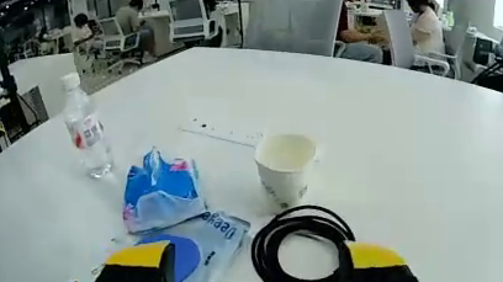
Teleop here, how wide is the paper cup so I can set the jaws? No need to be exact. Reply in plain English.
Edge to edge, the paper cup spans 2 in.

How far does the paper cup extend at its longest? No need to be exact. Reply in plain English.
At full length, the paper cup measures close to 4 in.

